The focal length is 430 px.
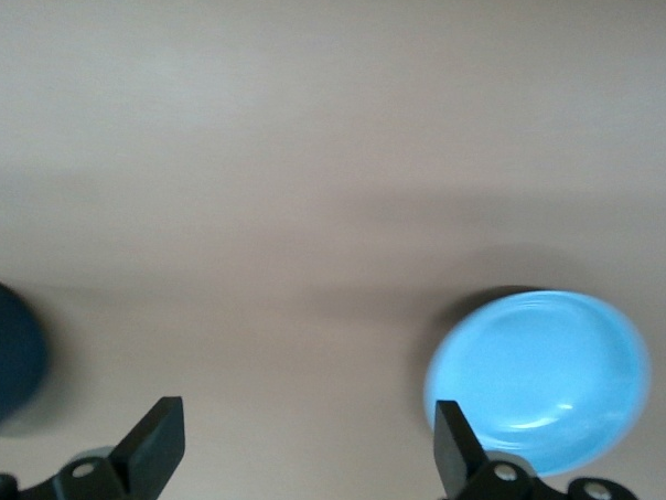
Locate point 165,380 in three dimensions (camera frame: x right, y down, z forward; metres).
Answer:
(-0.170, 0.133, 0.435)

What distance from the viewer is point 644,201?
1.213 ft

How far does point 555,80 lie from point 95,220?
1.384ft

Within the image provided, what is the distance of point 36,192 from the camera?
39.1cm

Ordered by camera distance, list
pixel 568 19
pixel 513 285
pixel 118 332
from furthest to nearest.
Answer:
pixel 118 332 > pixel 513 285 > pixel 568 19

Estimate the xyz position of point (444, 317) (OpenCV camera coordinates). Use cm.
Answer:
(10.7, 6.4, 40.4)

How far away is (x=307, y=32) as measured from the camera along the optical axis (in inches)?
13.70

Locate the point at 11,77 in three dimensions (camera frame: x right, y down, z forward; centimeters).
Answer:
(-27.4, -14.7, 36.7)

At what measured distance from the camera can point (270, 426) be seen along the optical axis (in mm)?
444

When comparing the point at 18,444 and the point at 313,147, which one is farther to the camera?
the point at 18,444

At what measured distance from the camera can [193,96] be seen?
364mm

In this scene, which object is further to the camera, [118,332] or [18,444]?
[18,444]

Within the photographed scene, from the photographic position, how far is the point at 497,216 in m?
0.379

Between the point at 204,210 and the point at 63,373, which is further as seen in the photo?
the point at 63,373

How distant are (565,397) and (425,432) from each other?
143 mm

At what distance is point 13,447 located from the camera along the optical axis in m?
0.462

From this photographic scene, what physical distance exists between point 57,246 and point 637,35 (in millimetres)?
537

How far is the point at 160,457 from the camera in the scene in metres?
0.130

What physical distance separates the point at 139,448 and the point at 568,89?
0.390m

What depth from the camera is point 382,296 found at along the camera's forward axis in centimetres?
40.2

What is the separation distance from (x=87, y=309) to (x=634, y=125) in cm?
52.6

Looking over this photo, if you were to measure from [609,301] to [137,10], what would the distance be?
1.603ft

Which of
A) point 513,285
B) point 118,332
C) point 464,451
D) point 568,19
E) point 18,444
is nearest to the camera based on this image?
point 464,451
